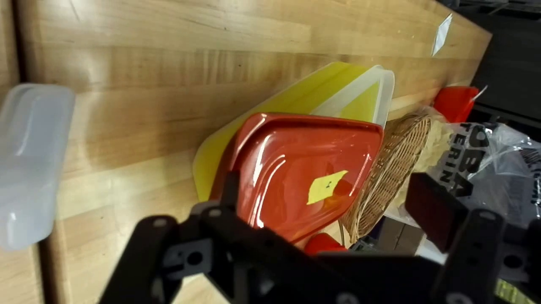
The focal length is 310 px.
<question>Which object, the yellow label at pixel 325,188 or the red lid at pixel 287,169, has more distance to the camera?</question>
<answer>The yellow label.</answer>
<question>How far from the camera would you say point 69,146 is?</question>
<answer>17.7 centimetres.</answer>
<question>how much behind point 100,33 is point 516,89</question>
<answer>120.2 centimetres.</answer>
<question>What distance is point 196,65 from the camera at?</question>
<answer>22.0 centimetres.</answer>
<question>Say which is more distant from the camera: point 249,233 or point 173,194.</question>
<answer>Point 173,194.</answer>
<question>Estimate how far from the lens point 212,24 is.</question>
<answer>21.7 centimetres.</answer>
